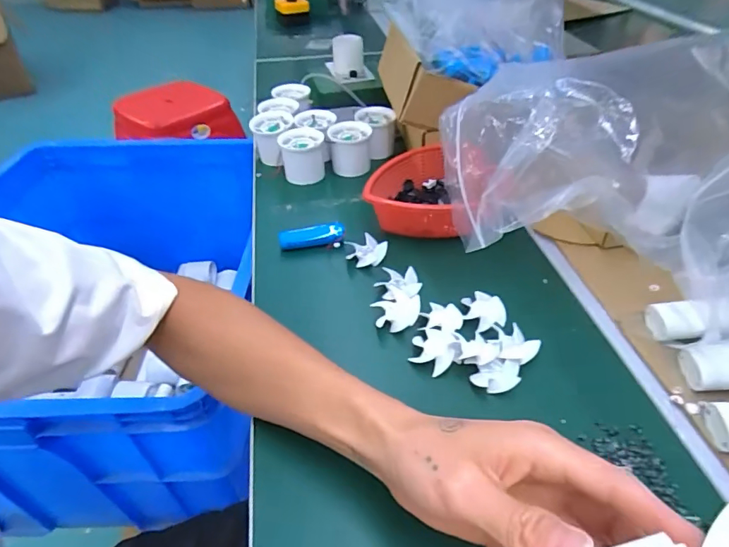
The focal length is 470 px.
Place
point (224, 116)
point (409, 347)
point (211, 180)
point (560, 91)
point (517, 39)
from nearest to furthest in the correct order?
point (560, 91)
point (409, 347)
point (517, 39)
point (211, 180)
point (224, 116)

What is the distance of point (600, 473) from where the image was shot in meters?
0.213

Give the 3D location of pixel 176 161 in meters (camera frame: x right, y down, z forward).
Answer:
(-0.352, -0.209, 0.897)

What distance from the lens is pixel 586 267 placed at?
477mm

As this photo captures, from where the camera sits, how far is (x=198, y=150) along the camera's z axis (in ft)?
2.904

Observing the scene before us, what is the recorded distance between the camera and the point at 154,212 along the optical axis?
94.1 cm

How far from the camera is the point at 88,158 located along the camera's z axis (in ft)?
2.949

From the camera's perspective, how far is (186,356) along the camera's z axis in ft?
1.173

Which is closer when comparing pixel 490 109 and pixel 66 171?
pixel 490 109

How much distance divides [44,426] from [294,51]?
2.826ft

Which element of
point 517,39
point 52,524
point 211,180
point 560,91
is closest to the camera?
point 560,91

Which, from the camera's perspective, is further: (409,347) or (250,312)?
(409,347)

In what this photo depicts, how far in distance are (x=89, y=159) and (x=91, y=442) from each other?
0.589 metres

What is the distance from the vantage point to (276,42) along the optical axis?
1.075 m

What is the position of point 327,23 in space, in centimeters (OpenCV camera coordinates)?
(-8.5, -57.5, 109.0)

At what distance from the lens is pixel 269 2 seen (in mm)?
1115

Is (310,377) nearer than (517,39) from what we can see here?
Yes

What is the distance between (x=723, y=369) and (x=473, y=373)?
0.183 metres

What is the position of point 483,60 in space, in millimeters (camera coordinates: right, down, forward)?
(131, -234, 514)

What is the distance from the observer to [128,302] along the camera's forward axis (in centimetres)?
31.9

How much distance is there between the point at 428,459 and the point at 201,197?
80.4 centimetres

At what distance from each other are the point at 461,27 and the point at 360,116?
0.558ft

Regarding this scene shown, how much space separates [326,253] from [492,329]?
193 millimetres
